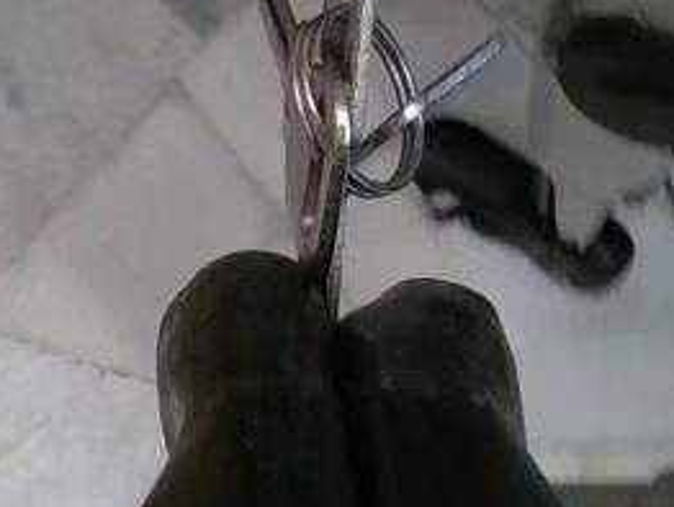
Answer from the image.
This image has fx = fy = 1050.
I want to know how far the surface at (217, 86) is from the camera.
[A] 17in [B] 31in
B
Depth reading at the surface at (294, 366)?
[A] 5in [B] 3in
B
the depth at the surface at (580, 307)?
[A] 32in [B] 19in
A
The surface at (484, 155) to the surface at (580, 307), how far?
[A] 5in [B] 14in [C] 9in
A
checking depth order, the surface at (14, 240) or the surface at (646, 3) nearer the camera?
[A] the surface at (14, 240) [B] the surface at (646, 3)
B
